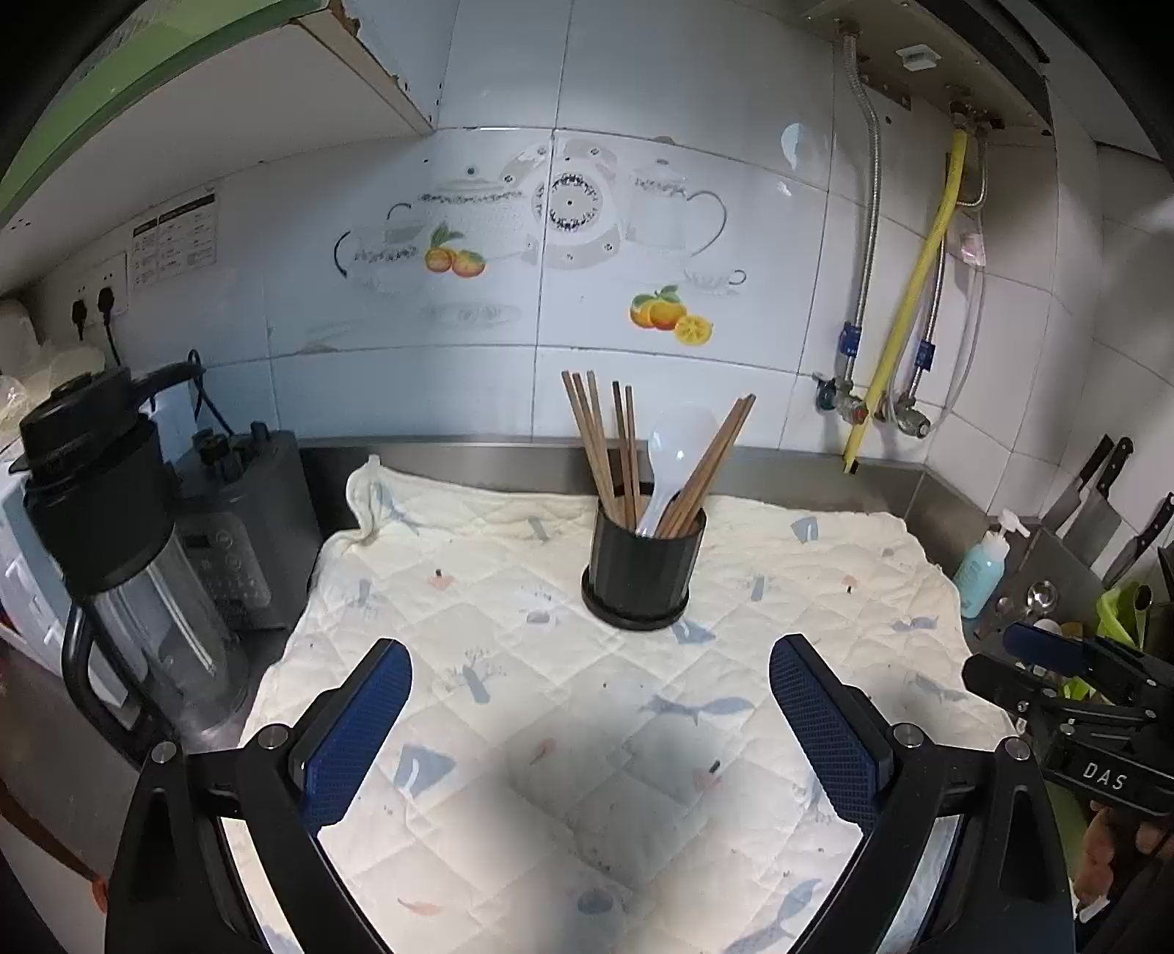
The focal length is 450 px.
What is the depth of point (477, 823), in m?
0.251
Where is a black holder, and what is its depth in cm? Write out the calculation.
Pixel: (633, 577)
Edge pixels: (591, 554), (691, 575)
Size in pixels = √((691 - 591)² + (575 - 554)²) = 102 px
Real size ≈ 9.6 cm
Depth = focal length · real size / size in pixels = 450 · 9.6 / 102 = 42.4 cm
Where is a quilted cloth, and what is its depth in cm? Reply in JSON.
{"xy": [572, 783], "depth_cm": 28.7}
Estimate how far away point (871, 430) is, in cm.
57.6
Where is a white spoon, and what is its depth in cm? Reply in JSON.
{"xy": [682, 432], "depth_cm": 44.5}
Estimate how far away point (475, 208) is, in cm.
37.8
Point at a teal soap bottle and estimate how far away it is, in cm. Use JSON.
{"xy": [968, 577], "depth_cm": 45.8}
